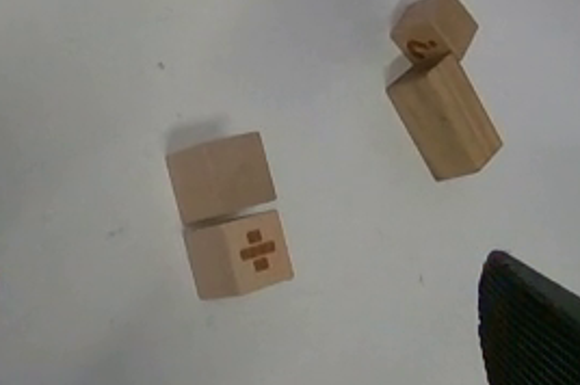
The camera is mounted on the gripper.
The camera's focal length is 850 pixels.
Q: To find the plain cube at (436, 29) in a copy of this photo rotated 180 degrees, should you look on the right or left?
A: left
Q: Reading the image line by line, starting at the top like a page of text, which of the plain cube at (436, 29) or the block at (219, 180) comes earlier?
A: the plain cube
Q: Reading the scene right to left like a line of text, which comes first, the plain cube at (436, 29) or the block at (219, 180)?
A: the plain cube
